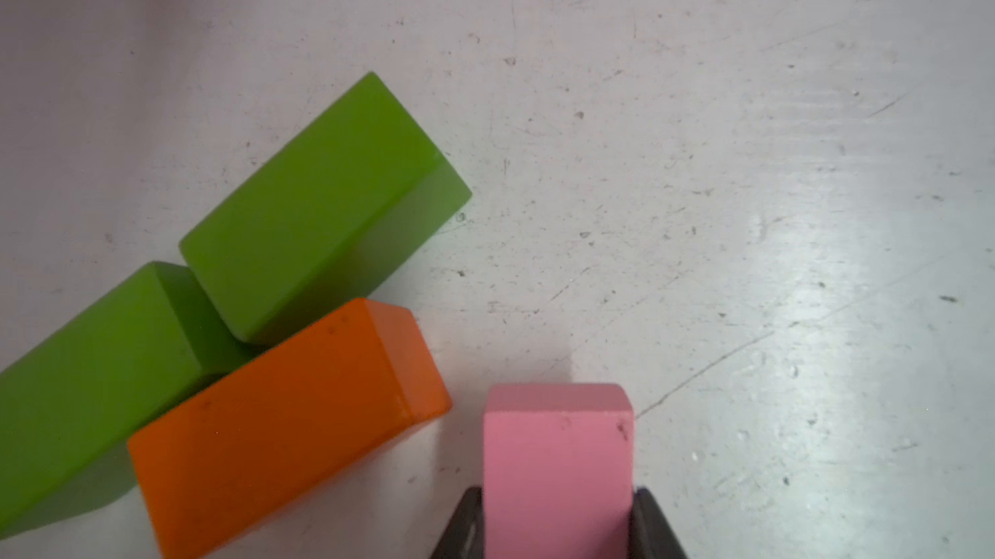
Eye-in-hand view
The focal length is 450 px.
What is the maximum extent of the lime green oblong block at pixel (353,195)? Answer in inches.
2.3in
What distance is the lime green oblong block at pixel (353,195) from the camera at? Answer in inches.
4.0in
What's the as-the-crow-flies distance from the orange block at pixel (348,383) to the pink block at pixel (557,430)? Answer in inches.
1.8in
